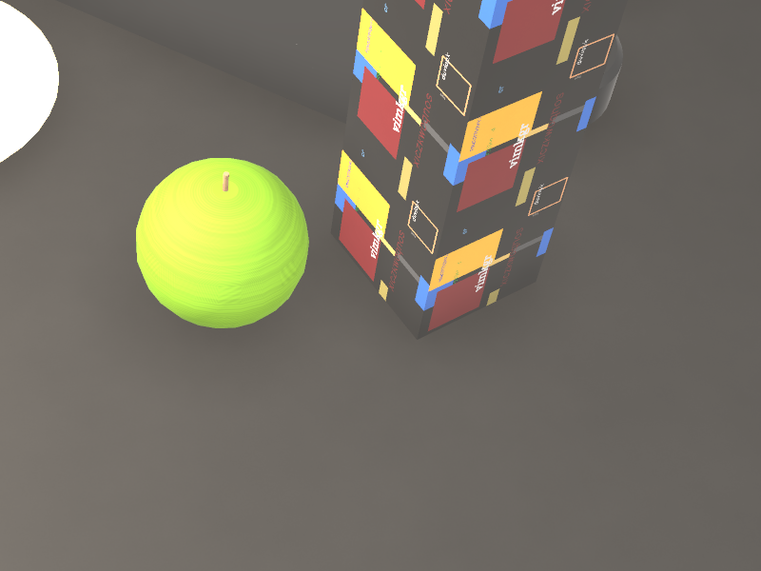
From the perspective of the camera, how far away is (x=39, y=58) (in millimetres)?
735

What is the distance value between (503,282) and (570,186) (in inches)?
3.60

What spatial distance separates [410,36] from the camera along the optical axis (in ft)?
1.860

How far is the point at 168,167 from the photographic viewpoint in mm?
717

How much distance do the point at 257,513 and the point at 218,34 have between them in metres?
0.271

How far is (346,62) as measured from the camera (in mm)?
719

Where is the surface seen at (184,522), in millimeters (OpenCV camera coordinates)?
(-82, 99, 595)

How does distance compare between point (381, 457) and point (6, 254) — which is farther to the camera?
point (6, 254)

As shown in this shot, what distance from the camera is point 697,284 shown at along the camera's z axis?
710 millimetres

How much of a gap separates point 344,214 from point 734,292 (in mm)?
199

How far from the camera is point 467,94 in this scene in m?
0.548

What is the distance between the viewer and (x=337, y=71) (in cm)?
72.7

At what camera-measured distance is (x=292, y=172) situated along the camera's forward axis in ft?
2.377

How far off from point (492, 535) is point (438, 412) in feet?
0.211

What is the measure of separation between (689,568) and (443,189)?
0.632ft

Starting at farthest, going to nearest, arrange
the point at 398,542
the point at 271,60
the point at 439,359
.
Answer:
1. the point at 271,60
2. the point at 439,359
3. the point at 398,542

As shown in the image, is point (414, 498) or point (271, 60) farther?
point (271, 60)

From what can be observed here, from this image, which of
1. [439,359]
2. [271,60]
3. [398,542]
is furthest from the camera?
[271,60]

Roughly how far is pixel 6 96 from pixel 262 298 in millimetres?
199

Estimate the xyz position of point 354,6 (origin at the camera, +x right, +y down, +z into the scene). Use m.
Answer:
(-0.013, -0.135, 0.691)

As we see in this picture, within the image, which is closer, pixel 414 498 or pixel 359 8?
pixel 414 498

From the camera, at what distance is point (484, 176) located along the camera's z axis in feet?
1.948

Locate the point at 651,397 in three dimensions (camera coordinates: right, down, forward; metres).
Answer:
(0.126, 0.052, 0.664)
